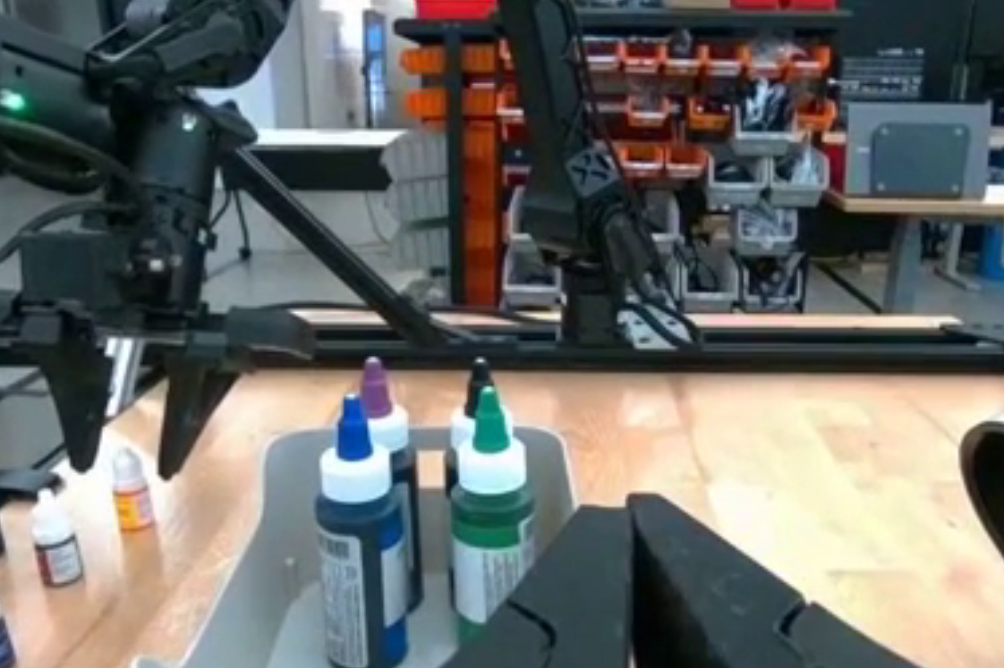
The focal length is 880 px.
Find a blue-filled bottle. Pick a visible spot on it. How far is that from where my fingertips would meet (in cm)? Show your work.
Where the fingertips would meet: at (625, 525), depth ≈ 10.9 cm
Blue-filled bottle: at (358, 543), depth ≈ 34.2 cm
Ahead = object depth - fingertip depth = 34.2 - 10.9 = 23.3 cm
Right of the fingertips ≈ -8.2 cm
Down from the fingertips ≈ 4.7 cm
Total distance = sqrt(ahead^2 + right^2 + down^2) = sqrt(23.3^2 + (-8.2)^2 + 4.7^2) = 25.1 cm
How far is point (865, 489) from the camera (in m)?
0.53
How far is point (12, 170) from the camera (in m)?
0.42
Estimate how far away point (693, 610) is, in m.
0.07
